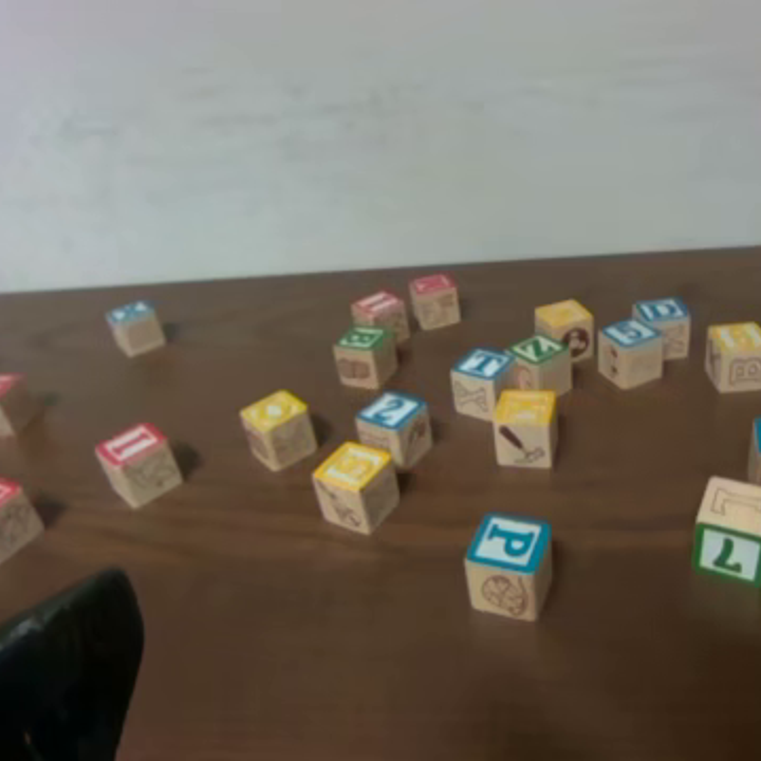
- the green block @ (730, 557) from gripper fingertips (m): 0.230
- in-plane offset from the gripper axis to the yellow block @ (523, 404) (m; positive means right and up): (0.023, -0.096)
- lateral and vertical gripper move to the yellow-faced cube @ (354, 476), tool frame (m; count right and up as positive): (-0.061, -0.112)
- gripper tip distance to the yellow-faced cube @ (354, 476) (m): 0.248
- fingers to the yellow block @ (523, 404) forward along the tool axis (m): 0.260
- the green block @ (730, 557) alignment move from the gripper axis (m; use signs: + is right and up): (0.107, -0.121)
